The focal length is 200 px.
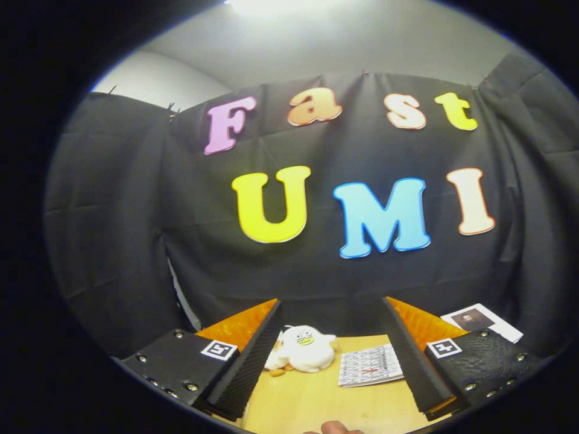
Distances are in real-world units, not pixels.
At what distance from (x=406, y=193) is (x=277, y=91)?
0.90 meters

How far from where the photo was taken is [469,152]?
0.55 metres

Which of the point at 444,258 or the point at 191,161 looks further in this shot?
the point at 191,161

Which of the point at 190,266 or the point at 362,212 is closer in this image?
the point at 362,212

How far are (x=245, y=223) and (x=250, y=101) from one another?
2.498ft

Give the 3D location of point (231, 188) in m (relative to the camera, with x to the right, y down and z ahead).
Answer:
(-0.269, -0.149, 0.879)

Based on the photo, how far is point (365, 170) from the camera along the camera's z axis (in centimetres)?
71.0

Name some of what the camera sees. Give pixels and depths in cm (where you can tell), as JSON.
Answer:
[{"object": "white plush duck", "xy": [304, 348], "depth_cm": 42.9}, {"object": "printed sheet", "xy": [370, 365], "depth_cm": 35.5}, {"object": "wooden table", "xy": [314, 398]}]

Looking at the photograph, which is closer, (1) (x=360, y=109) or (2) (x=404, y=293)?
(2) (x=404, y=293)

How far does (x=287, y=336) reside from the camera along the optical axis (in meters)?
0.47

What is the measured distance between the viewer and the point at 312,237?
2.473 ft

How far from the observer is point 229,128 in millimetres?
928

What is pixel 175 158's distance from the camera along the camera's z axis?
1.01m

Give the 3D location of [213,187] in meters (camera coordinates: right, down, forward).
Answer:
(-0.373, -0.161, 0.908)

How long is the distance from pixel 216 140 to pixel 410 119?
0.96 m

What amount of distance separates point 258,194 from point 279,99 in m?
0.60

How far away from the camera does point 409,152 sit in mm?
655

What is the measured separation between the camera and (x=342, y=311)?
0.69 metres
